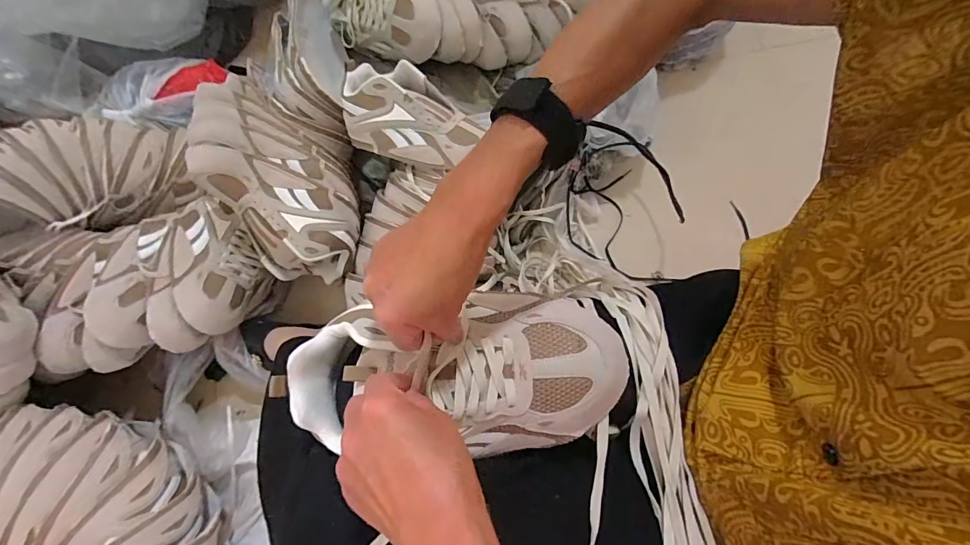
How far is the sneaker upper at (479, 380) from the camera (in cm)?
32.0
